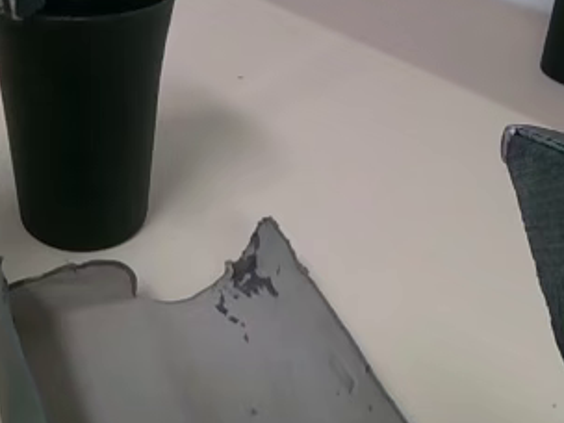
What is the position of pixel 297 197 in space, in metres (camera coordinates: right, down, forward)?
(0.007, -0.007, 0.367)

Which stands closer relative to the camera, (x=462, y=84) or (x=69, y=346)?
(x=69, y=346)

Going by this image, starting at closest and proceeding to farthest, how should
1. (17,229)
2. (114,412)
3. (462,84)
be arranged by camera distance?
(114,412) → (17,229) → (462,84)

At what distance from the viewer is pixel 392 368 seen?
281mm

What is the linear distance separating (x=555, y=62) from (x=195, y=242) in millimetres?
313

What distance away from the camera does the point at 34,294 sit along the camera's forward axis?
10.44 inches

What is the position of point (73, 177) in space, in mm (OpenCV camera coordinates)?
(-84, -13, 291)

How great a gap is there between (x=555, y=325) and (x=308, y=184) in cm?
28.3

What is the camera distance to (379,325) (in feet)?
0.979

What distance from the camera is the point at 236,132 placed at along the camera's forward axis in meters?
0.413

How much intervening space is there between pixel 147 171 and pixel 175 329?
74 millimetres

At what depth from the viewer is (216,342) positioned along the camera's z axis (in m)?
0.280

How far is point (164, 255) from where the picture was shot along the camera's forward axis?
321 millimetres

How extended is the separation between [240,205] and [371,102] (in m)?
0.144

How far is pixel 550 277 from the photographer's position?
0.317 feet

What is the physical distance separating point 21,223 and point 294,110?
0.184 metres

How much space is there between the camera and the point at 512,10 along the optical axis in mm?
625

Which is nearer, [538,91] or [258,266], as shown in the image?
[258,266]

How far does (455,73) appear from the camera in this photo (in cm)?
51.1

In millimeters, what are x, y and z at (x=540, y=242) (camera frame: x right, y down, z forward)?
(32, 4, 99)

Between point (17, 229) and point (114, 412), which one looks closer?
point (114, 412)

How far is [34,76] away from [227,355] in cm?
12.4

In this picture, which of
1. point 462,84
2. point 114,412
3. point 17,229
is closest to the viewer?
point 114,412
